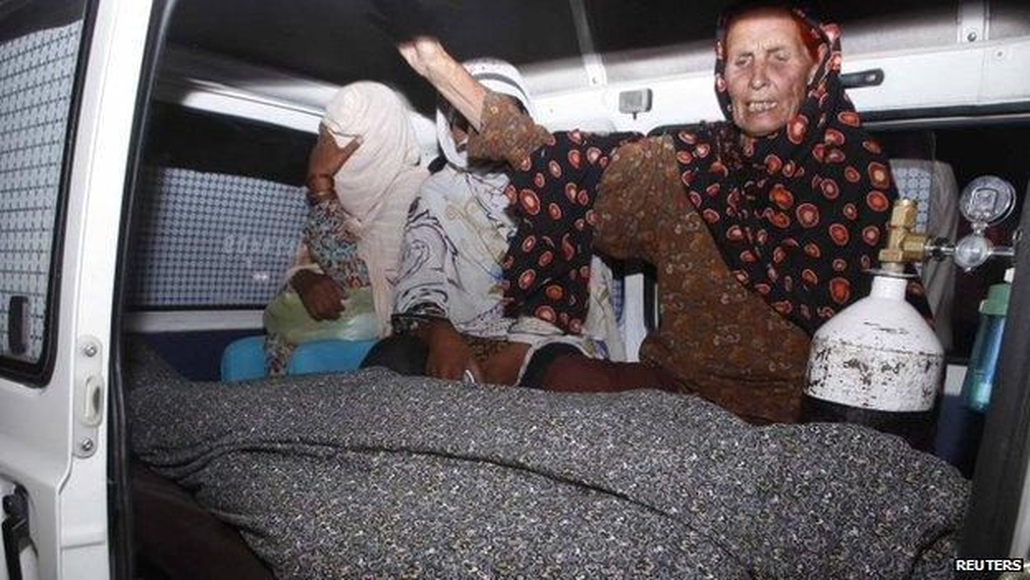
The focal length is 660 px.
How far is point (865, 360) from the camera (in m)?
1.310
